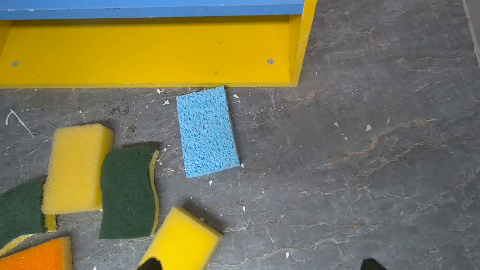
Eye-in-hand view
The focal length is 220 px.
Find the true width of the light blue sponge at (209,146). 0.07m or so.
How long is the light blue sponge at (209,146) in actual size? Somewhere around 0.12m.
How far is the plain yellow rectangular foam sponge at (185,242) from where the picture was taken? The plain yellow rectangular foam sponge at (185,242) sits about 0.27m away.
